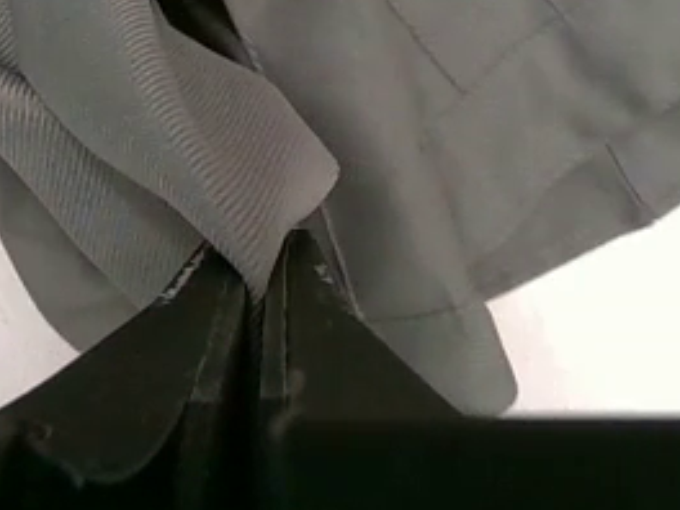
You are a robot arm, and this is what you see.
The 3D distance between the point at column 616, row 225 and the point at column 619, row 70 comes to fifty millimetres.
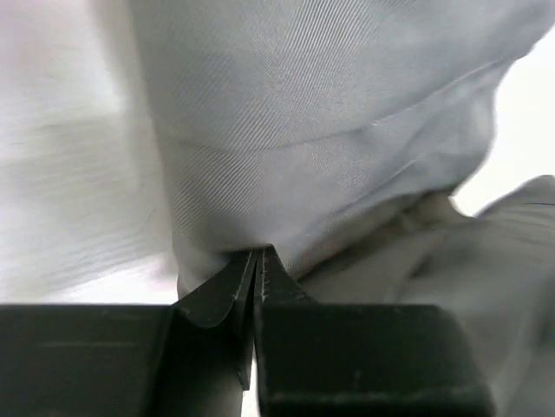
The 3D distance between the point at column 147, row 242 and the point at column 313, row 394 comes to one hundred forty-four millimetres.
